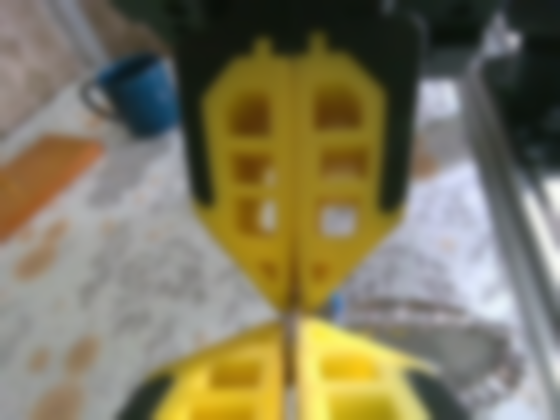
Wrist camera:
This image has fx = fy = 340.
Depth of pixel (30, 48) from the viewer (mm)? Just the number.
635
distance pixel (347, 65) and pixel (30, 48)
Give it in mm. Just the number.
797
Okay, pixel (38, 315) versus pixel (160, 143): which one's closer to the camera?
pixel (38, 315)
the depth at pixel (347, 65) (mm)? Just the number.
68
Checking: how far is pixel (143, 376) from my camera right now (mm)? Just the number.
244
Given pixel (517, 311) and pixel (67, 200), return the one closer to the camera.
pixel (517, 311)
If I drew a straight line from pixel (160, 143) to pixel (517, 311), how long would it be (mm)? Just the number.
427
